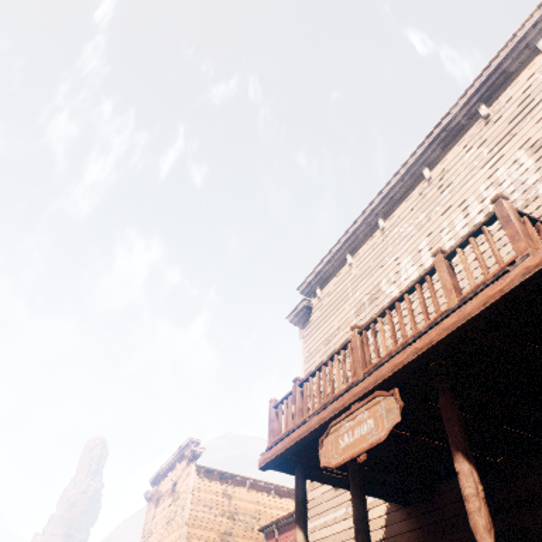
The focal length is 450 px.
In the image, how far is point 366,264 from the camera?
14078mm

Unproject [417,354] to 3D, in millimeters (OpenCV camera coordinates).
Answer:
(1699, 984, 5612)

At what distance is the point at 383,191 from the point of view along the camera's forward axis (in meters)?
13.9

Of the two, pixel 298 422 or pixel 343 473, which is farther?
pixel 343 473

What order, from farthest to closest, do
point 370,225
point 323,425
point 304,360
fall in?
point 304,360 → point 370,225 → point 323,425

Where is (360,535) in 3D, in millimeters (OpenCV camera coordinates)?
(1157, 3529, 6333)

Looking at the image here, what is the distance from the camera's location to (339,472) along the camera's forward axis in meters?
8.89

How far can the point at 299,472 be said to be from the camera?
830 centimetres

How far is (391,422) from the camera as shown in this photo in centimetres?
565

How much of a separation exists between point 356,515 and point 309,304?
1024 cm

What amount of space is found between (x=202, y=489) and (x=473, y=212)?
22003 millimetres

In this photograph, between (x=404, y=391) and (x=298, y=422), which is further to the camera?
(x=298, y=422)

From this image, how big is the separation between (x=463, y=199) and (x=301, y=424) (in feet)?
22.1

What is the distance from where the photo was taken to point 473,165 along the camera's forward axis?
36.3 ft

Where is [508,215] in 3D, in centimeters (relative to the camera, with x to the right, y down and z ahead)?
(257, -62, 521)

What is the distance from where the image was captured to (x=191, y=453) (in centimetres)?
2657

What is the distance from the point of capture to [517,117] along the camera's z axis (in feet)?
33.8

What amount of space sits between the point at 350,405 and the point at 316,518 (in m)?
7.15

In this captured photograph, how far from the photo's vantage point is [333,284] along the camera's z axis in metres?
15.5

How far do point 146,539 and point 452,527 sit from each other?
27971 millimetres

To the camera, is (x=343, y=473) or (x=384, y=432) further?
(x=343, y=473)

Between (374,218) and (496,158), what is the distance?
4.27 m

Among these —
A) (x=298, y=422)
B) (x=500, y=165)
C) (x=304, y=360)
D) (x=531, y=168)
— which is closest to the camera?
(x=298, y=422)
